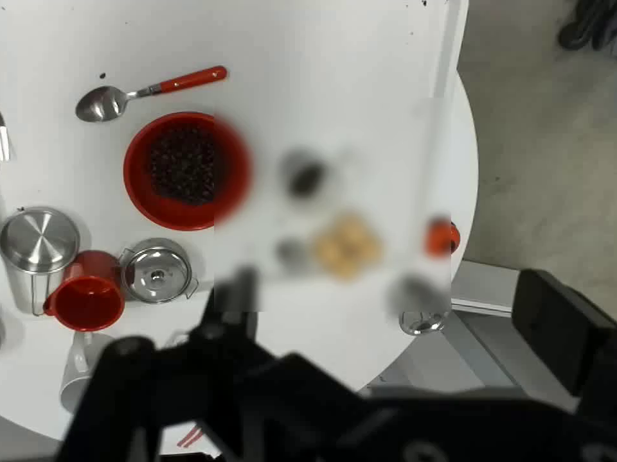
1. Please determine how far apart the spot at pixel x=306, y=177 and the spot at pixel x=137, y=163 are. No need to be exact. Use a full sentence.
A straight line from the spot at pixel x=306, y=177 to the spot at pixel x=137, y=163 would be 24 centimeters long.
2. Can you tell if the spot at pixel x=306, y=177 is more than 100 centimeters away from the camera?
no
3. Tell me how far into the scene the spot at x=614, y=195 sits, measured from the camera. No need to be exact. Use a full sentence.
From the lens, the spot at x=614, y=195 is about 194 centimeters away.
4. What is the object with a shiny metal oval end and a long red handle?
It is a spoon.
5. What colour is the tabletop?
White
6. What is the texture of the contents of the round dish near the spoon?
They look grainy, like a heap of many small dark pieces.
